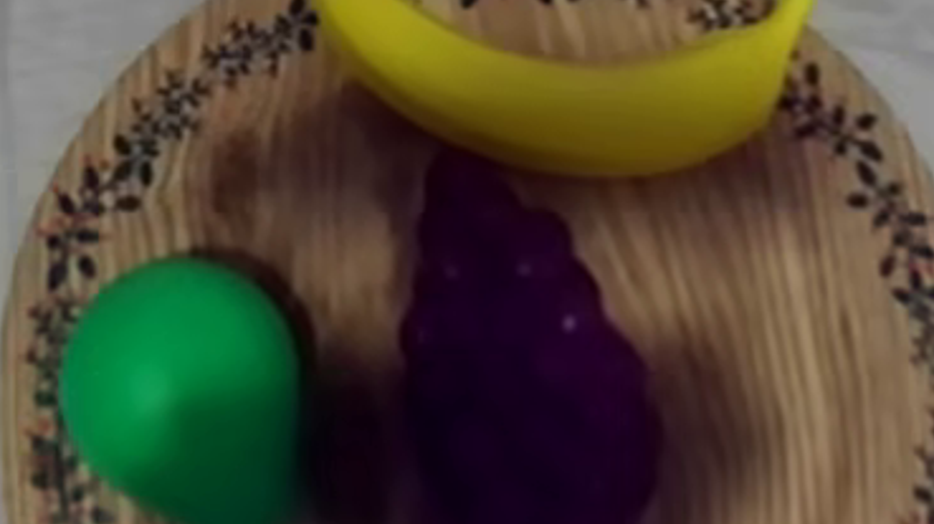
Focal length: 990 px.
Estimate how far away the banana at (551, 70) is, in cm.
28.1
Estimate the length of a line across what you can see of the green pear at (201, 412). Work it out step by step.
Physical size ≈ 6.4 cm
Opposite edges: (139, 507), (278, 299)
Apparent size = sqrt((278 - 139)^2 + (507 - 299)^2) = 250 px
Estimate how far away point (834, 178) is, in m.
0.29
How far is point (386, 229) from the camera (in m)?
0.28
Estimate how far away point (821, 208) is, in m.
0.29
